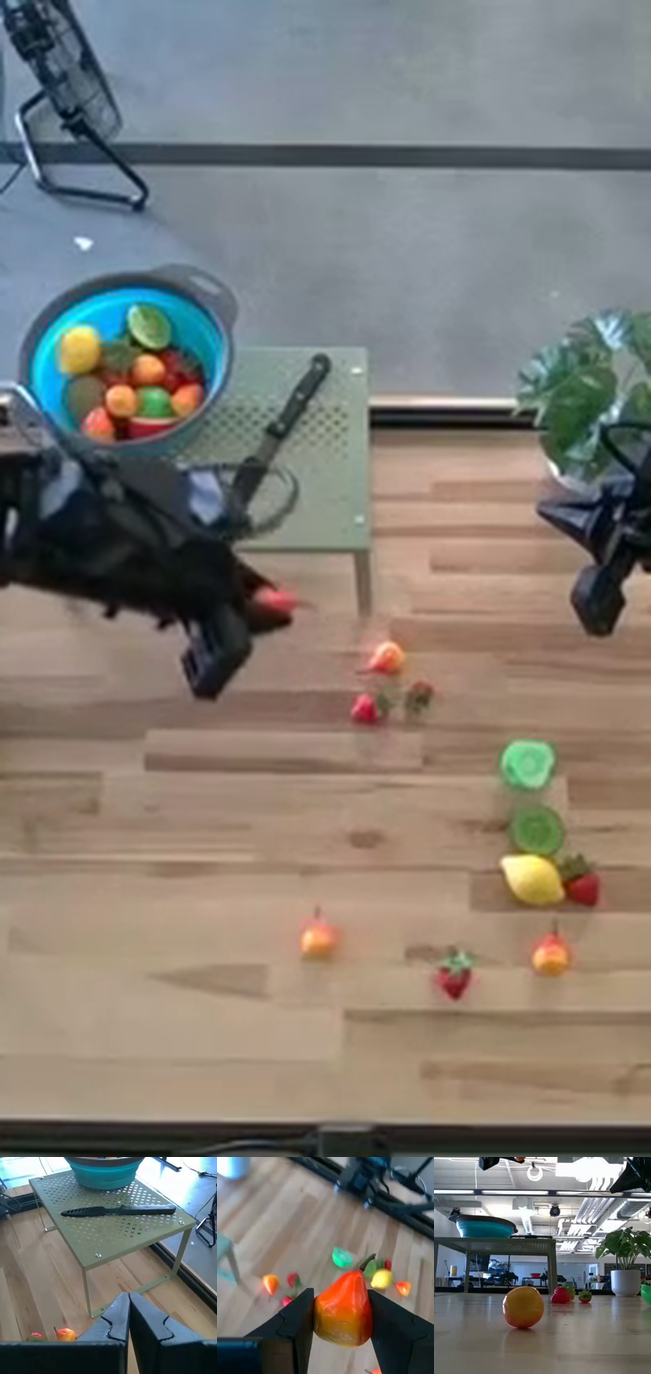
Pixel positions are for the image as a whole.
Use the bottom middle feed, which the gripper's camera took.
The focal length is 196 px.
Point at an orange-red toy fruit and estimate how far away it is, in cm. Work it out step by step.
Location: (343, 1308)
Edge pixels: (315, 1298), (370, 1300)
Apparent span = √((370 − 315)² + (1300 − 1298)²) = 55 px
Actual span ≈ 2.6 cm
Depth = focal length × actual span / apparent span = 196 × 2.6 / 55 = 9.3 cm
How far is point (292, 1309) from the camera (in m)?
0.079
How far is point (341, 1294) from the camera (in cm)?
9.0
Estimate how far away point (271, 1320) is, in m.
0.070
